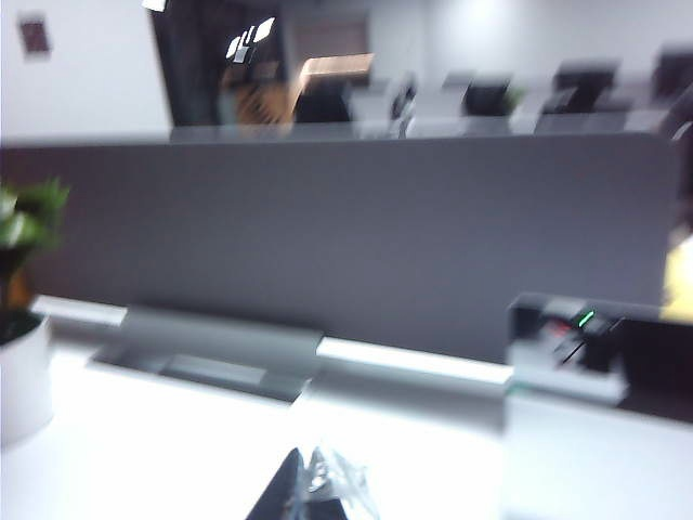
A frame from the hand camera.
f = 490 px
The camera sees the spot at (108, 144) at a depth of 77.8 cm.
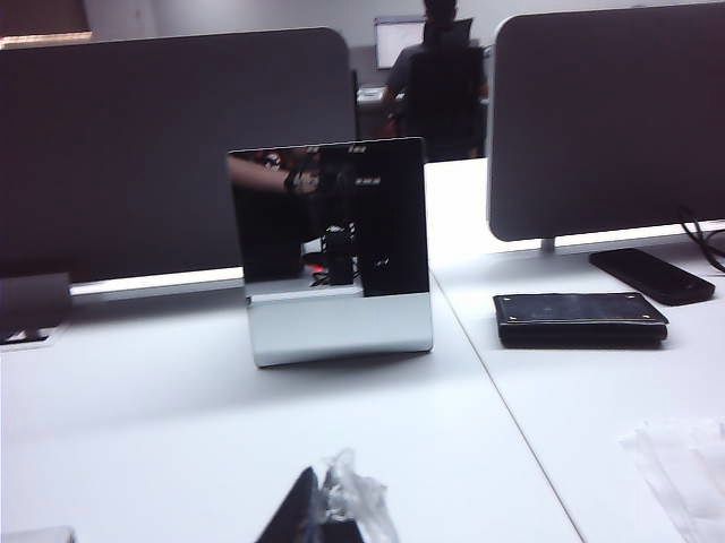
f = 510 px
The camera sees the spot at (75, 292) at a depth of 79.1 cm.
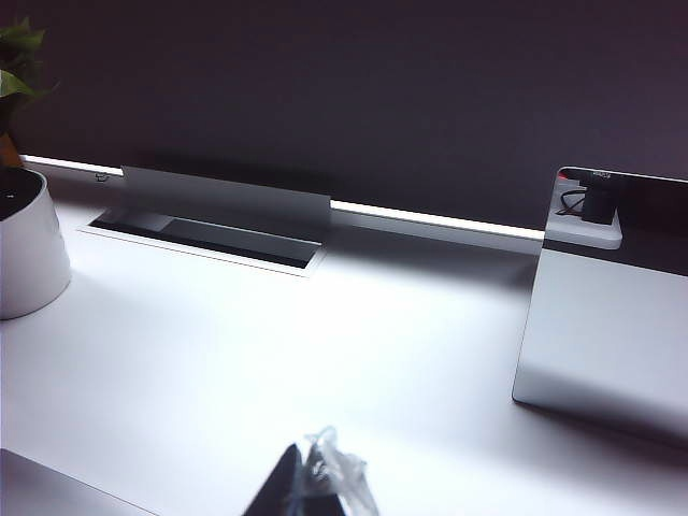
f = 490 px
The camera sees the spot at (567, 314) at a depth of 40.1 cm.
